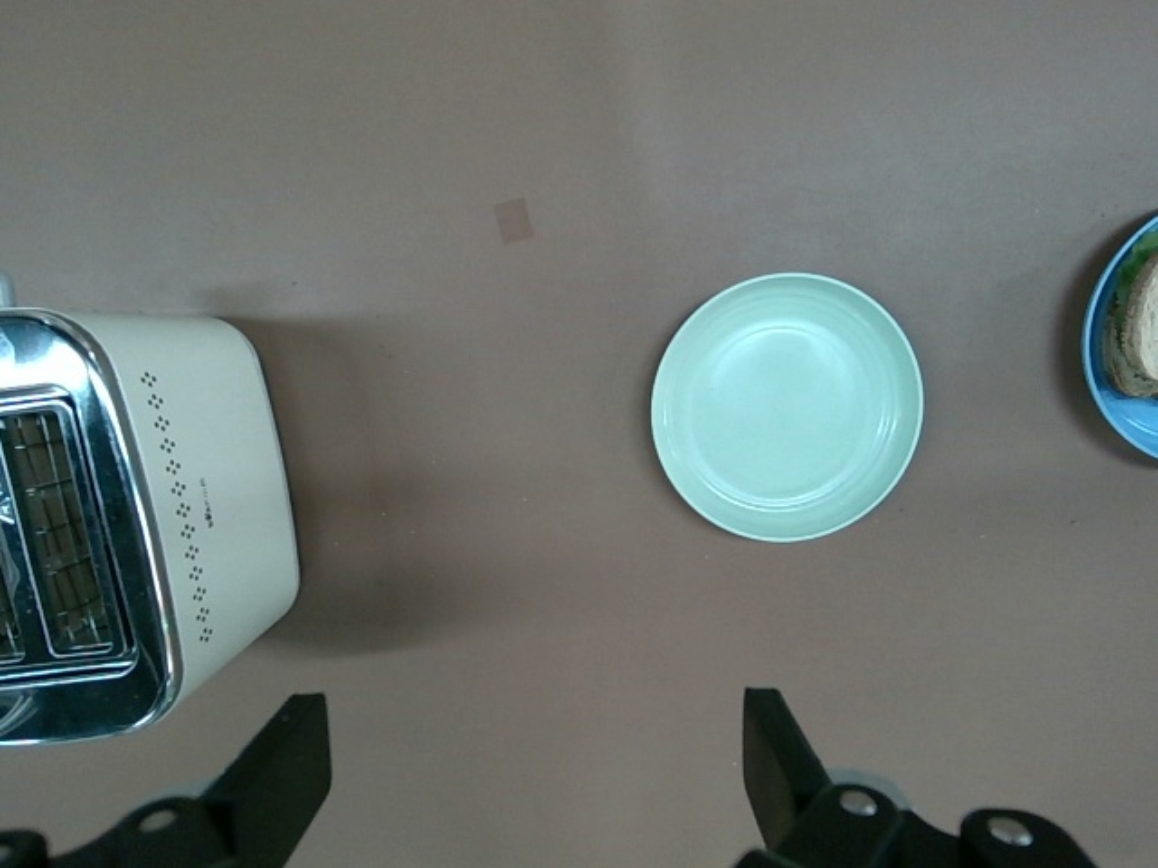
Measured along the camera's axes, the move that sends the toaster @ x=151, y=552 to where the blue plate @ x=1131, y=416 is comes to 65.3 cm to the right, 8.1 cm up and 13.2 cm forward.
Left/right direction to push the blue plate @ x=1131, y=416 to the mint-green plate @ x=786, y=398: left.
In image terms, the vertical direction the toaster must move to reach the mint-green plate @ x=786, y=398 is up.
